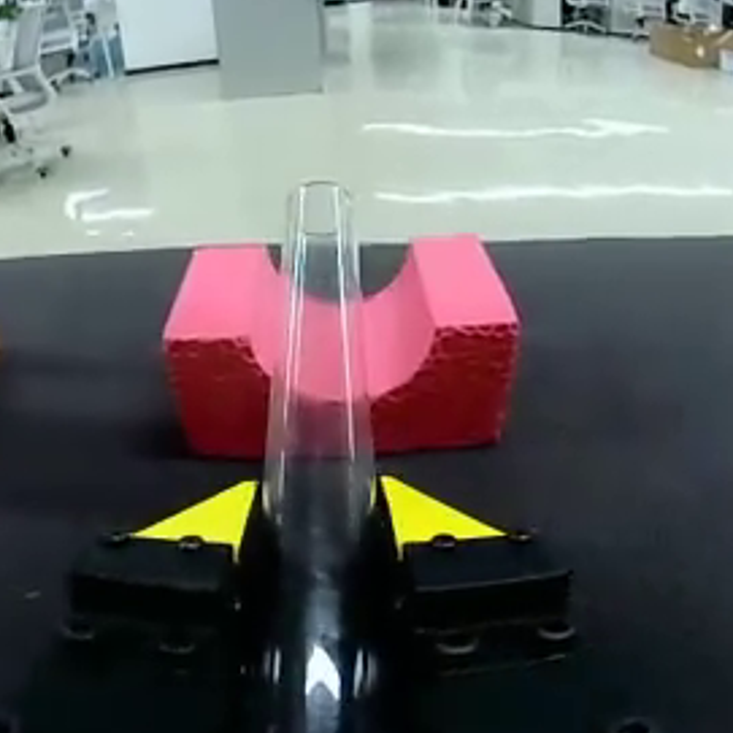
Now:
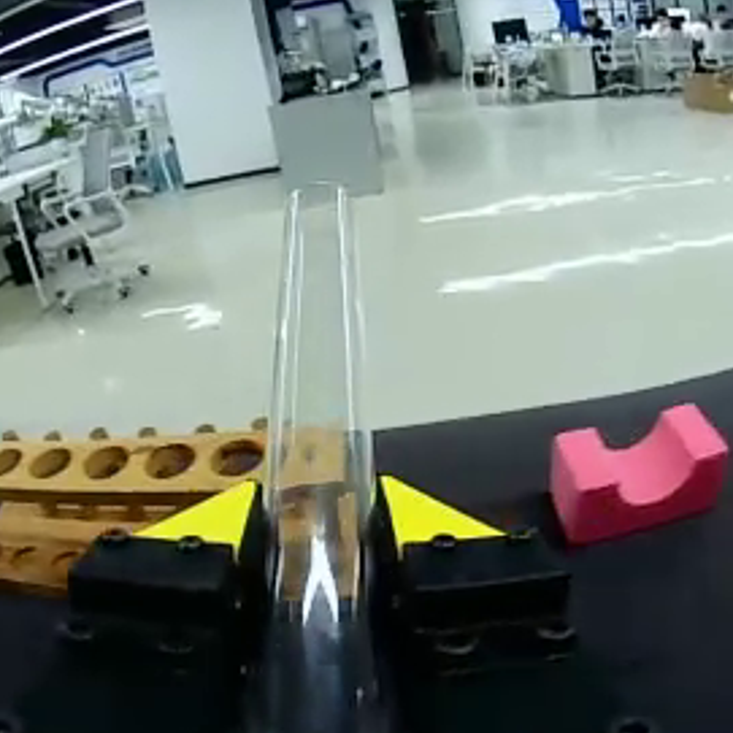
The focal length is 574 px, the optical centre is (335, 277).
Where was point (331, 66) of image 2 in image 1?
out of view
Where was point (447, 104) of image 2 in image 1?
[407, 18]
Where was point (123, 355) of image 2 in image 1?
[29, 236]
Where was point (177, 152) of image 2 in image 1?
[121, 39]
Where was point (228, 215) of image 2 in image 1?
[165, 104]
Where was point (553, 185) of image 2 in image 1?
[498, 106]
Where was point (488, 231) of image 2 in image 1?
[421, 141]
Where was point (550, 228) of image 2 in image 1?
[487, 146]
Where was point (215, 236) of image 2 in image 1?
[144, 124]
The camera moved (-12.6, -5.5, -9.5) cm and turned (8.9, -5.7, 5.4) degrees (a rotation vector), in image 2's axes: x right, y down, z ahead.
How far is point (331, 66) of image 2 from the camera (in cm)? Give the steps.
In image 1: out of view, so can't triangulate
Depth ≈ 515.6 cm
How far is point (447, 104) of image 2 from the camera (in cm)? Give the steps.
In image 1: (407, 18)
Lens distortion: too large to triangulate
Depth ≈ 542.3 cm
